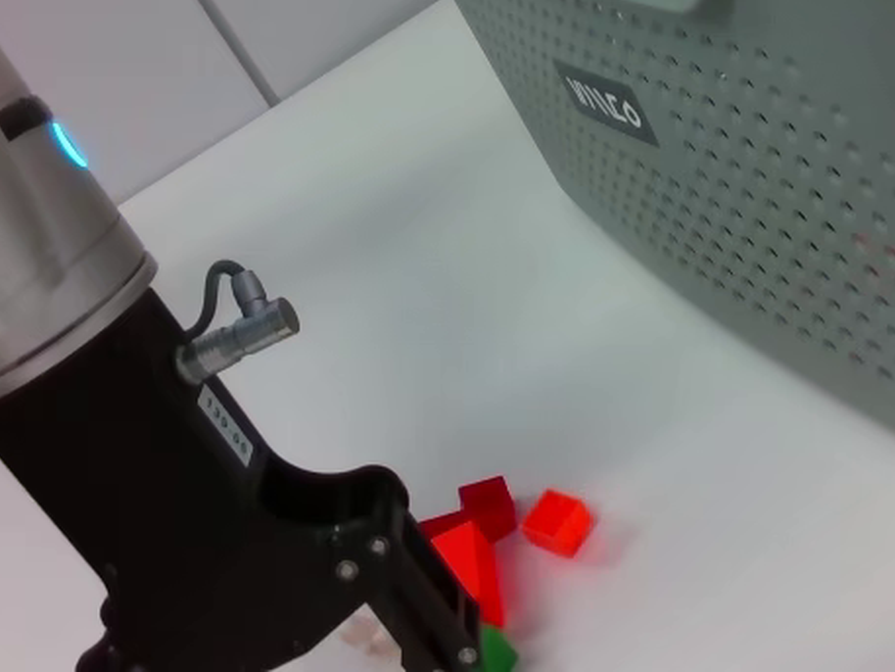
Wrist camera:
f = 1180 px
Is the small red block at [559, 524] too wide for fingers limited to a 0.03 m opening?
no
Moving the small black label horizontally to reach the storage bin at [837, 73]: right or left?
right
Which way does the small black label need to move relative to the camera to reach the storage bin at [837, 73], farther or closer?
closer
does moving the small red block at [559, 524] to the storage bin at [837, 73] mean bringing it closer to the camera or farther from the camera?
closer
In the frame, is the small red block at [559, 524] to the right or to the left of the storage bin at [837, 73]?
left
Vertically in the image, from the small red block at [559, 524] to the small black label: up or down?
up
